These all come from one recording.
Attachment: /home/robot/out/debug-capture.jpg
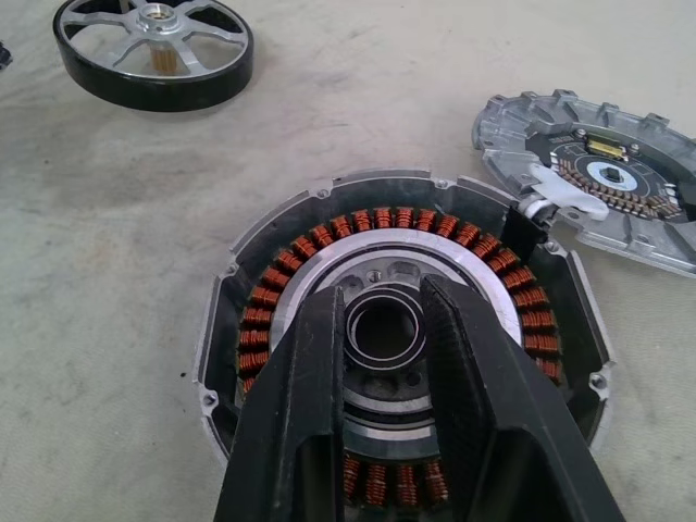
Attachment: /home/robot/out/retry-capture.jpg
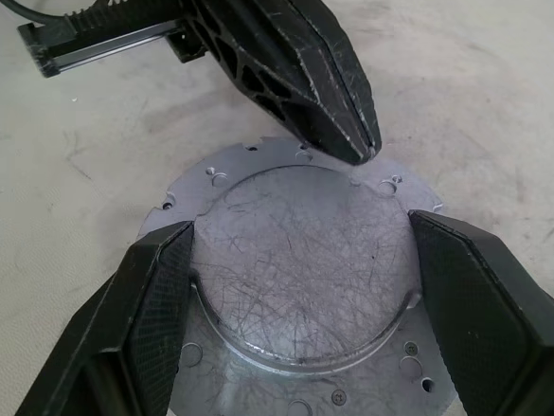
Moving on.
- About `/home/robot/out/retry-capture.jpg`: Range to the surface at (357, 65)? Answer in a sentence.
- Looking through the camera, the surface at (357, 65) is about 9.2 cm away.
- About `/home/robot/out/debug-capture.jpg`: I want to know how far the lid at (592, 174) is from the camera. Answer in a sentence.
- Seen from the camera, the lid at (592, 174) lies at a depth of 13.6 cm.
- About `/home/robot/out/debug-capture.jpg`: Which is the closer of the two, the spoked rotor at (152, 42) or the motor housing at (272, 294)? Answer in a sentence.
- From the camera's viewpoint, the closer of the spoked rotor at (152, 42) and the motor housing at (272, 294) is the motor housing.
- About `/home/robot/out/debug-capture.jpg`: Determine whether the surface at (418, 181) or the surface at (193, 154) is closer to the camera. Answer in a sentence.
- Depth-wise, of the surface at (418, 181) and the surface at (193, 154), the nearer is the surface at (418, 181).
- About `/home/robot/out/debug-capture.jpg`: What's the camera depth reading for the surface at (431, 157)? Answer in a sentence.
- Seen from the camera, the surface at (431, 157) lies at a depth of 16.2 cm.
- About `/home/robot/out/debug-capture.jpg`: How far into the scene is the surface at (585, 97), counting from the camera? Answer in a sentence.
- Along the camera's viewing axis, the surface at (585, 97) is 17.5 cm out.
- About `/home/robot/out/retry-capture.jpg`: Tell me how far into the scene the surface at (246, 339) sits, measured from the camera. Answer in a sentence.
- Seen from the camera, the surface at (246, 339) lies at a depth of 8.8 cm.
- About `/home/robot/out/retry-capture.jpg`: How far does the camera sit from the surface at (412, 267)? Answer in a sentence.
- The range from the camera to the surface at (412, 267) is 9.8 cm.
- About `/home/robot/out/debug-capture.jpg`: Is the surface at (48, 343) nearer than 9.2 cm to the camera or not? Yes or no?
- no
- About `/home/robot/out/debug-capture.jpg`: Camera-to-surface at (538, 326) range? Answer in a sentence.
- The surface at (538, 326) appears at a camera distance of 10.1 cm.
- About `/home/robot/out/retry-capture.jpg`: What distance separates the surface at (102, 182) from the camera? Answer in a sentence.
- The surface at (102, 182) has a depth from the camera of 14.0 cm.
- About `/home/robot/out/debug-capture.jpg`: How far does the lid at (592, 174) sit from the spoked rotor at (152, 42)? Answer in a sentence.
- The spoked rotor at (152, 42) and the lid at (592, 174) are 17.9 cm apart.
